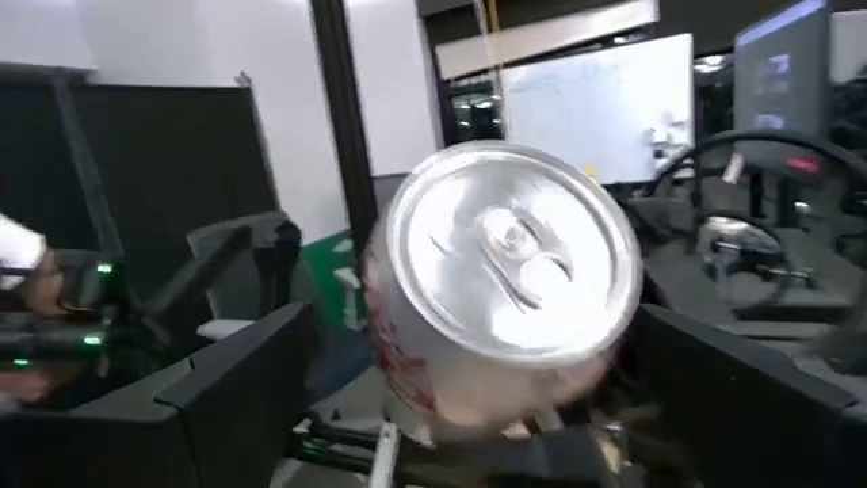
In the camera's picture, would you move the gripper up or down to point at the can?
up
Which direction and how far sideways to align the fingertips with the can, in centimetres?
0.4 centimetres right
